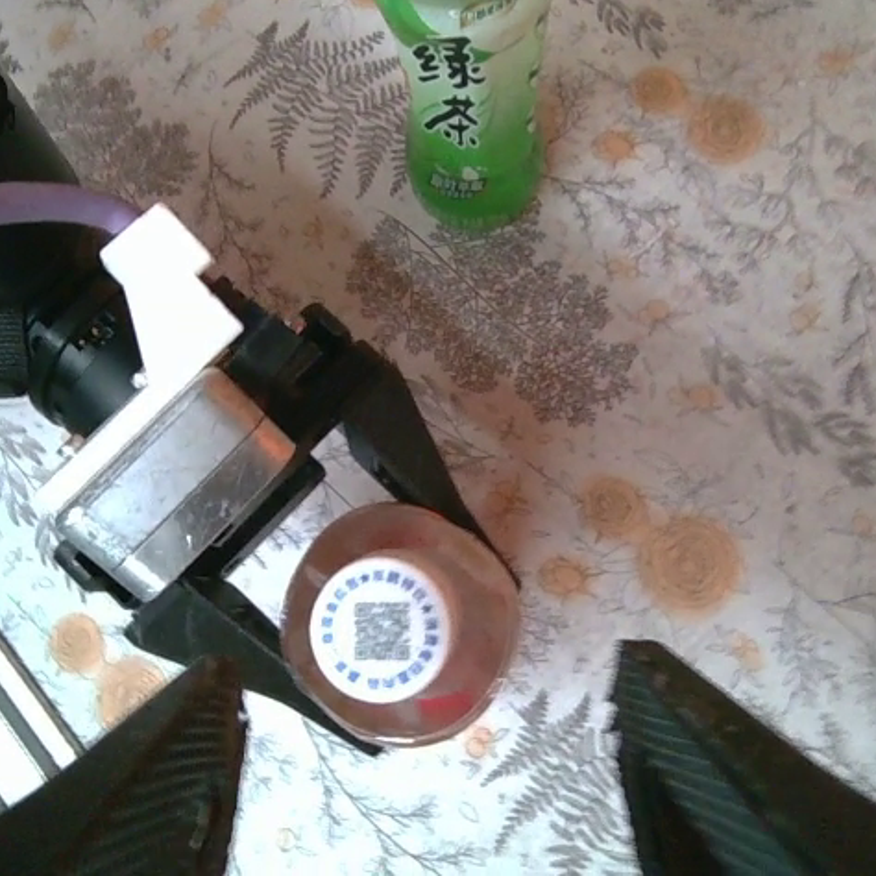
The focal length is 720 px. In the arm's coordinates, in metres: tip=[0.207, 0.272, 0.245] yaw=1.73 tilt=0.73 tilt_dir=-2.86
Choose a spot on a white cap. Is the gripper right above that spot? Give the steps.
White cap: at (379, 616)
Where the gripper would land: (457, 662)
Offset right in the picture: about -0.016 m
Offset up in the picture: about 0.010 m
Picture right, in the arm's axes = (cos(yaw), sin(yaw)) = (cos(1.73), sin(1.73)) = (-0.159, 0.987)
Picture up, in the arm's axes = (-sin(yaw), cos(yaw)) = (-0.987, -0.159)
Move = offset right * picture right + offset up * picture up = -0.016 * (-0.159, 0.987) + 0.010 * (-0.987, -0.159) = (-0.007, -0.017) m
New position = tip + move = (0.207, 0.272) + (-0.007, -0.017) = (0.200, 0.255) m
Distance to move = sqrt((-0.007)^2 + (-0.017)^2) = 0.018 m
Lined up (within 0.02 m)? 0.018 < 0.02, so yes
